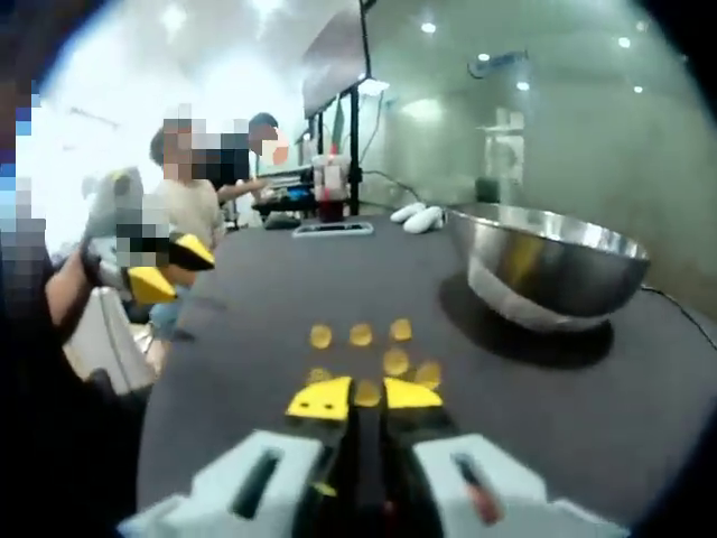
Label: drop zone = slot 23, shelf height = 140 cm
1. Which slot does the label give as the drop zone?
Slot 23
2. From this vantage point, how far off is the surface at (403,168), in centimeters? Roughly is fine. Answer in JSON.
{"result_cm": 103}
3. Is distance camera to the bowl located at (549,263) smaller than 20 cm? Answer in JSON.
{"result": true}
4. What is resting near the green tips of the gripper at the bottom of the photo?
The tips are yellow; small yellowish pieces are near them.
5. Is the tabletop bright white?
No, the tabletop is dark grey.
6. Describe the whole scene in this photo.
A gripper with yellow tips reaches over a dark tabletop toward a group of small yellowish pieces. A shiny metal bowl sits on the right side of the table. In the bright background there are people with blurred faces and a large screen on a stand.
7. Measure how far the surface at (392,116) and the bowl located at (549,263) are from each other. I need it in centimeters. Roughly is fine. Answer in JSON.
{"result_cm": 117}
